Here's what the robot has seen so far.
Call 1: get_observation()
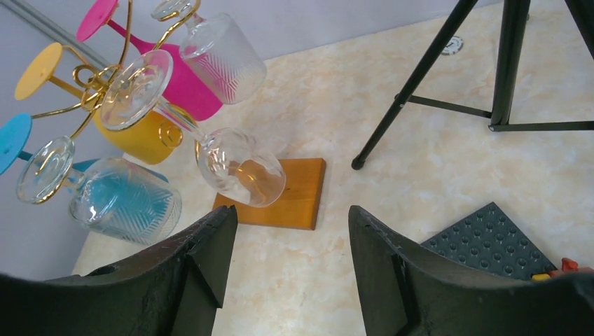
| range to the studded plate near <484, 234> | 35.8 centimetres |
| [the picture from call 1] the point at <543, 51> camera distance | 43.6 centimetres |
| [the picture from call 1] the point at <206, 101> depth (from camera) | 41.4 centimetres |
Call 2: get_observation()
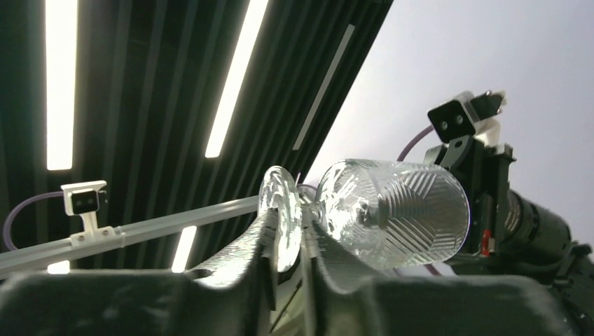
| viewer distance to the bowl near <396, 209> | 17.5 centimetres |
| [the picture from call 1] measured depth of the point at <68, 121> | 78.4 centimetres |
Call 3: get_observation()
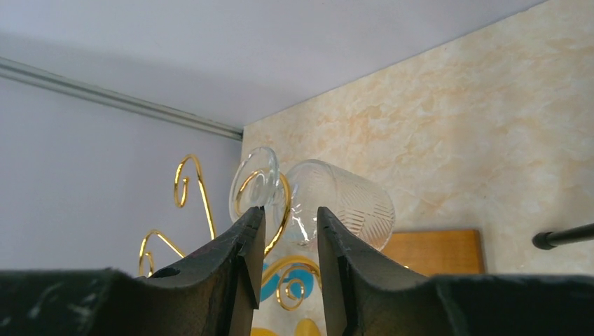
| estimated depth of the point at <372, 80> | 56.7 centimetres |
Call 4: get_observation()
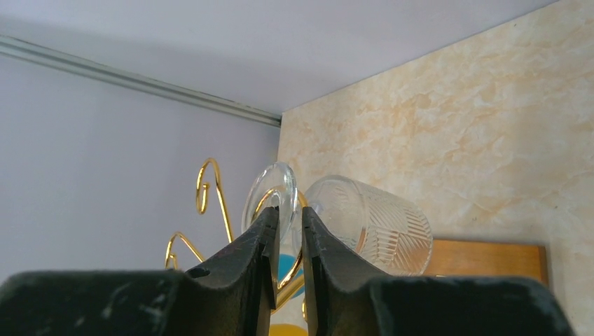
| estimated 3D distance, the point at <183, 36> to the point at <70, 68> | 30.4 centimetres |
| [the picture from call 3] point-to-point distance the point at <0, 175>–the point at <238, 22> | 56.2 centimetres |
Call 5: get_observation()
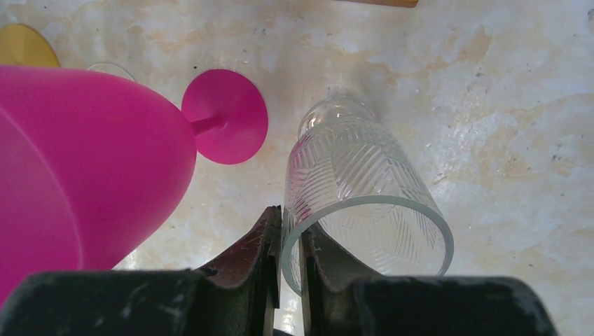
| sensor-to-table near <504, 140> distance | 19.7 centimetres |
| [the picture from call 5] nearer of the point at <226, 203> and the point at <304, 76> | the point at <304, 76> |
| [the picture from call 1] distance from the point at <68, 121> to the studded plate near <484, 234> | 94.8 centimetres |
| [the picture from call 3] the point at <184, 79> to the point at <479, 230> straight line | 60.7 centimetres |
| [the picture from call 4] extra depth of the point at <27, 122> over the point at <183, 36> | 8.1 centimetres |
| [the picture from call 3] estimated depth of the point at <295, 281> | 59.6 centimetres |
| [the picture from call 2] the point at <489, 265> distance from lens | 32.3 centimetres |
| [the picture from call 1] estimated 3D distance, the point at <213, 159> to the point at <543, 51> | 48.9 centimetres |
